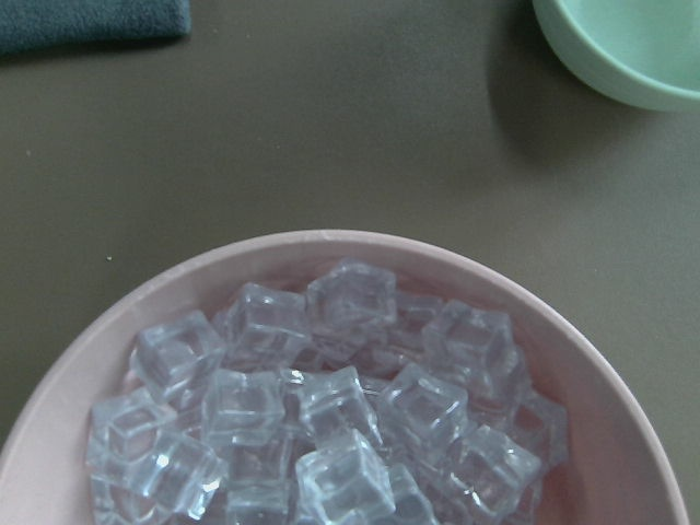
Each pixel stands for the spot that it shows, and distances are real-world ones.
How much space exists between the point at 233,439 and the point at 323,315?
2.15 inches

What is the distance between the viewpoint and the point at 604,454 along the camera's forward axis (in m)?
0.159

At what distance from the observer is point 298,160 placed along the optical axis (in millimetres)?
248

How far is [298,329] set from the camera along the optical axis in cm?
18.0

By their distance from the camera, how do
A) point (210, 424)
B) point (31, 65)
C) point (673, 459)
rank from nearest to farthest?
point (210, 424) → point (673, 459) → point (31, 65)

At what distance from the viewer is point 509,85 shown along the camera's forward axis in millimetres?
247

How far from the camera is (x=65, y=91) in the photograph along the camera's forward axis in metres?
0.254

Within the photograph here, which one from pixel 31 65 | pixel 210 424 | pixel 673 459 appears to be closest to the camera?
pixel 210 424

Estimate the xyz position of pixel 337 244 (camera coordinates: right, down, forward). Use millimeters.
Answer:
(-4, -5, 151)

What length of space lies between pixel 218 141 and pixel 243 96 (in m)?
0.026

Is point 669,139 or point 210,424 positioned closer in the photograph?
point 210,424

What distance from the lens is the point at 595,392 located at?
148 mm

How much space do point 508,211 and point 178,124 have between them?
167 millimetres

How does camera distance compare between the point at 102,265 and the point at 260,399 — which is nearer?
the point at 260,399

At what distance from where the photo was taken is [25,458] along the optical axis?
149 mm

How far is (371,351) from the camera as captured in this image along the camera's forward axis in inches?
7.11

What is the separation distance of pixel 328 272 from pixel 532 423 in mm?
89

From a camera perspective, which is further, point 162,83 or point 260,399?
point 162,83

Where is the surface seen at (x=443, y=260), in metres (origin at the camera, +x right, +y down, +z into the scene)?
(0.026, 0.000, 0.145)

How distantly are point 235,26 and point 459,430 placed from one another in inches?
8.49

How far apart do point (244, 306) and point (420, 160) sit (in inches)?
4.66

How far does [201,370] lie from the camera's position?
0.577ft

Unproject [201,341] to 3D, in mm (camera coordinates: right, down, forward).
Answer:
(-52, 28, 175)
